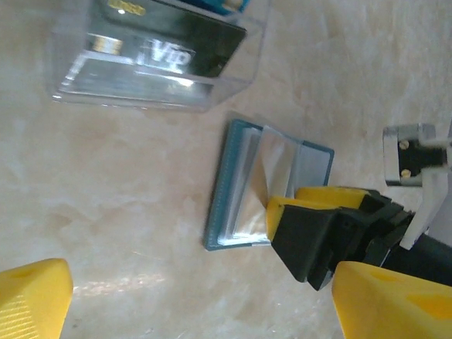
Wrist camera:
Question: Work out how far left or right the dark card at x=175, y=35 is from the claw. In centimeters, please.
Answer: That's 1.4 cm left.

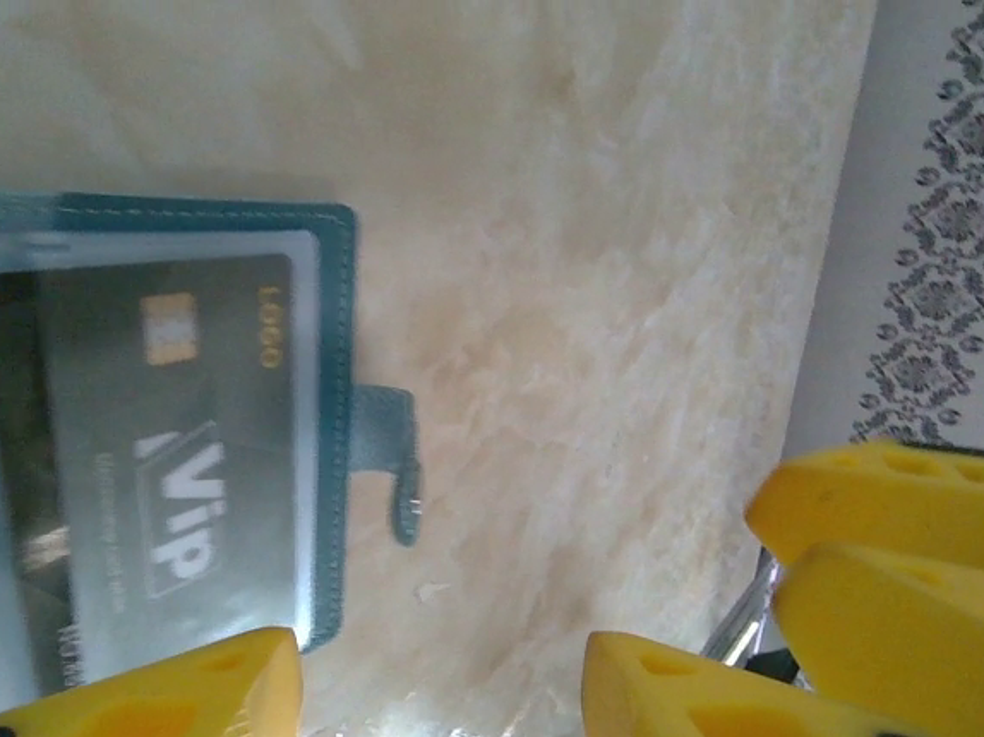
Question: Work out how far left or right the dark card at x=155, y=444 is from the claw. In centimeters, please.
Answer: That's 4.7 cm left.

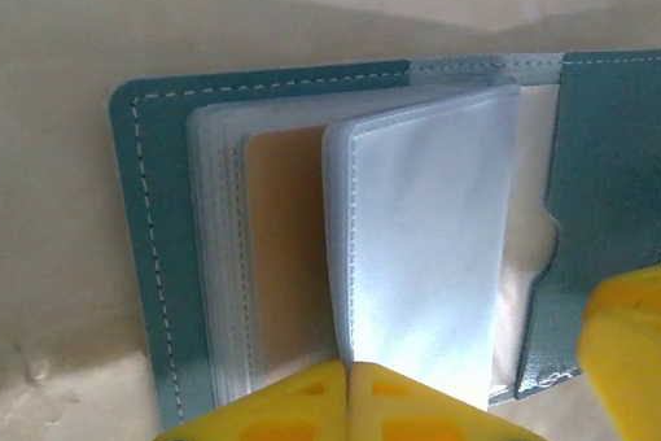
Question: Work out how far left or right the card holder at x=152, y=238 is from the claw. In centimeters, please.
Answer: That's 3.5 cm left.

